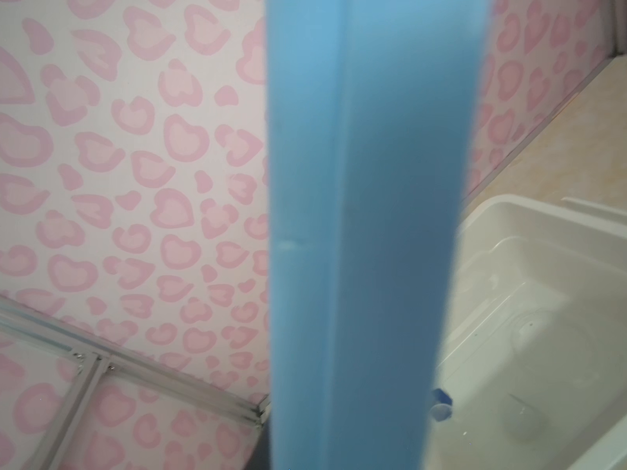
Comparing pixel (x=107, y=25) with pixel (x=513, y=74), the nearer to the camera is pixel (x=107, y=25).
The range from the camera to pixel (x=95, y=172) is 17 inches.
In this image, the depth of pixel (x=255, y=206) is roughly 20 inches.
Relative to the camera, pixel (x=561, y=302) sits at a depth of 15 inches.
The real-world distance between pixel (x=107, y=25) and pixel (x=558, y=230) is approximately 25 inches.
The 3D distance between pixel (x=255, y=206) and pixel (x=561, y=302) comes to 20 inches.
The depth of pixel (x=558, y=230) is 12 inches.
